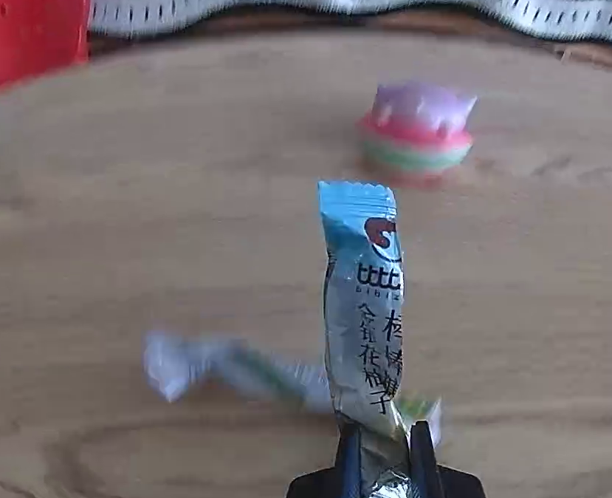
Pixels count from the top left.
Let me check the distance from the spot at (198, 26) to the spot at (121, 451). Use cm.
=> Close to 92.6 cm.
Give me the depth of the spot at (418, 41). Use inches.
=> It's roughly 15.0 in from the lens.
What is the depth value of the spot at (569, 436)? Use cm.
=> It's 14.3 cm away.
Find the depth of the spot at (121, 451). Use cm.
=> Estimated at 15.1 cm.
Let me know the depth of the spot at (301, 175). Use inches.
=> That's 9.8 in.
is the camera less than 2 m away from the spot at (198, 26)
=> Yes
